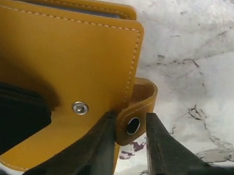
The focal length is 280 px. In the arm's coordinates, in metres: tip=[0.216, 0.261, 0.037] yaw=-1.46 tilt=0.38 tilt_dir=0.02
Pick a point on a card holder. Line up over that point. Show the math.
Card holder: pixel (61, 52)
Spot straight below the gripper: (131, 120)
Offset right in the picture: about -0.031 m
Offset up in the picture: about 0.039 m
Picture right, in the arm's axes = (cos(yaw), sin(yaw)) = (cos(-1.46), sin(-1.46)) = (0.111, -0.994)
Picture up, in the arm's axes = (-sin(yaw), cos(yaw)) = (0.994, 0.111)
Move = offset right * picture right + offset up * picture up = -0.031 * (0.111, -0.994) + 0.039 * (0.994, 0.111) = (0.035, 0.035) m
Target = tip + move = (0.216, 0.261) + (0.035, 0.035) = (0.251, 0.296) m
Length of the move = sqrt(0.035^2 + 0.035^2) = 0.049 m
Already lined up (within 0.02 m)? 0.049 >= 0.02, so no
